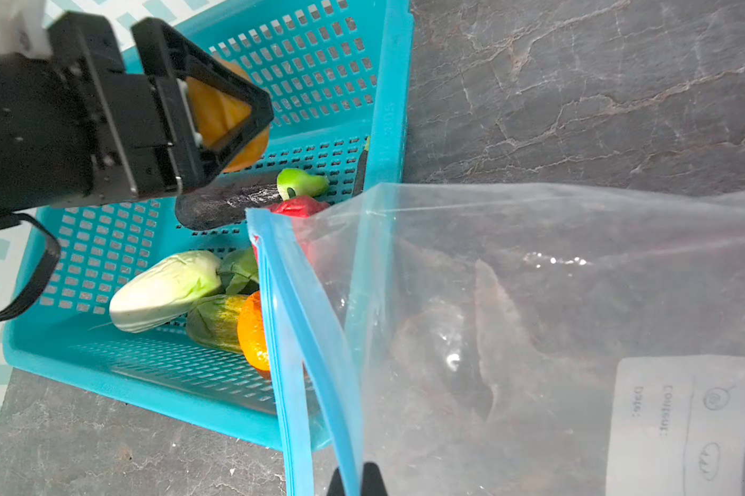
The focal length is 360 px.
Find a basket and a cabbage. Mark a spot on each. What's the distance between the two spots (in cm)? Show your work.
Basket: pixel (319, 41), depth ~ 25.5 cm
Cabbage: pixel (160, 295), depth ~ 31.5 cm
Offset across the image ~ 22.6 cm
Depth offset = 31.5 - 25.5 = 6.0 cm
Distance = sqrt(offset across the image**2 + depth offset**2) = sqrt(22.6**2 + 6.0**2) = 23.4 cm
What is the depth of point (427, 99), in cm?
28.7
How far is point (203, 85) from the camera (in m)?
0.174
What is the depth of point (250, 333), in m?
0.220
